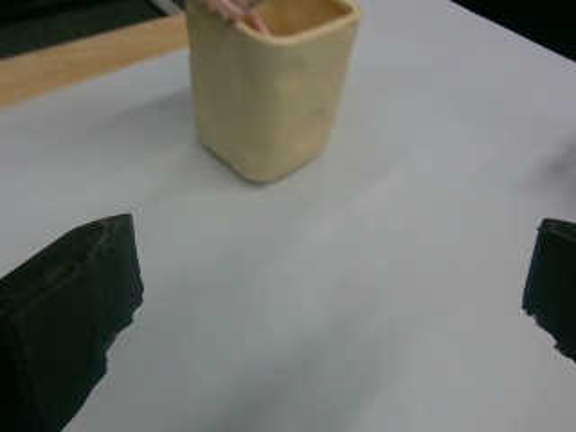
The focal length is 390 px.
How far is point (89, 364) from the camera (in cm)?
6.7
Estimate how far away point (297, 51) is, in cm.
20.1
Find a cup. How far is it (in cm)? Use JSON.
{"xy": [272, 85], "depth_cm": 21.0}
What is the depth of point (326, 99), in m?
0.252
